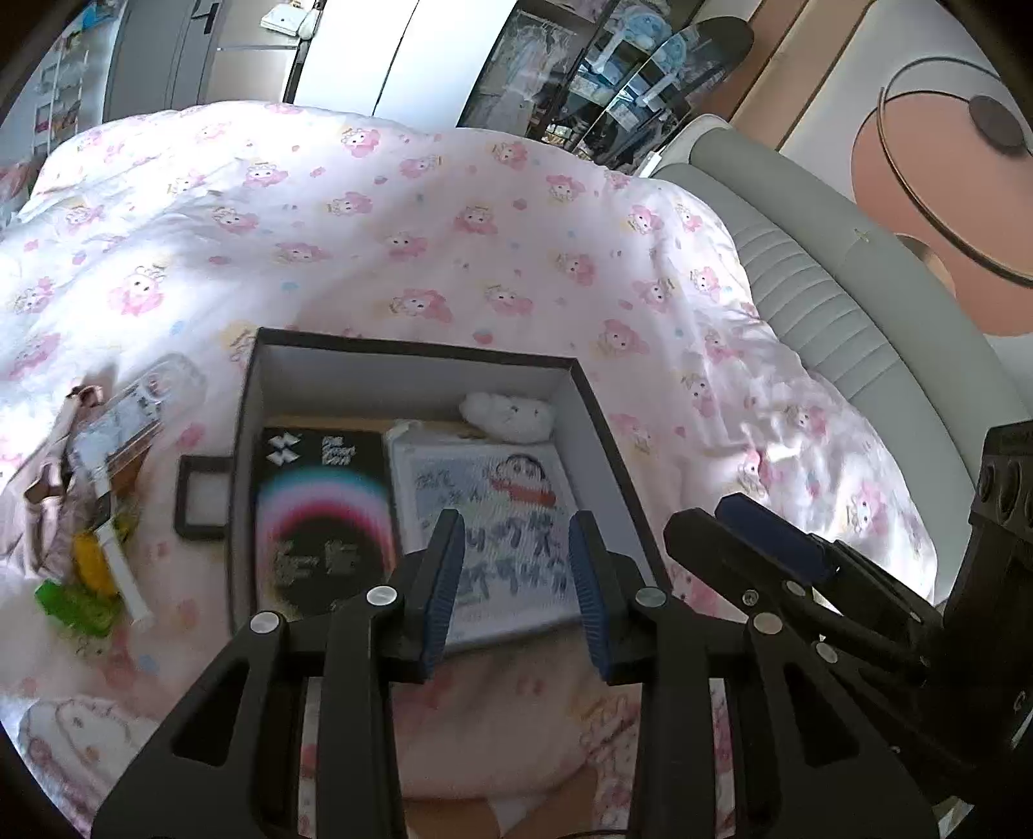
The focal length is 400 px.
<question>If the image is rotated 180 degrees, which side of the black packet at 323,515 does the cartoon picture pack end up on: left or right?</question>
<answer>left</answer>
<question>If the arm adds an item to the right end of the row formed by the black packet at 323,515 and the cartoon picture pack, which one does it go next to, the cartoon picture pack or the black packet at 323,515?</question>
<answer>the cartoon picture pack</answer>
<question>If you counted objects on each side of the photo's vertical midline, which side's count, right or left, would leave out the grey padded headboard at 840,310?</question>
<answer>left</answer>
